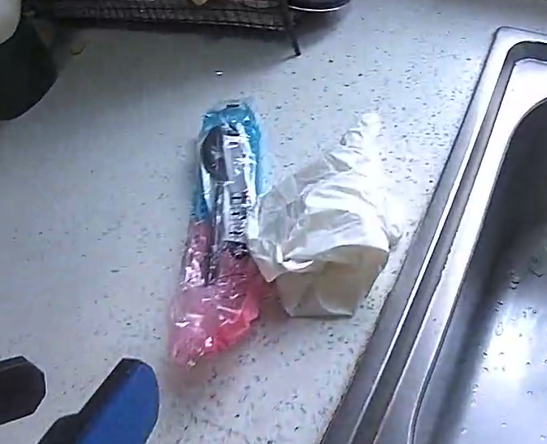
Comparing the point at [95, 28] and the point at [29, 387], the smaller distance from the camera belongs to the point at [29, 387].
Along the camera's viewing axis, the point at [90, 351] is 274 millimetres out.
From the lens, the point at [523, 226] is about 408 millimetres away.
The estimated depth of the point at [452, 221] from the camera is 261 millimetres.
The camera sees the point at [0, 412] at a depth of 112 millimetres.
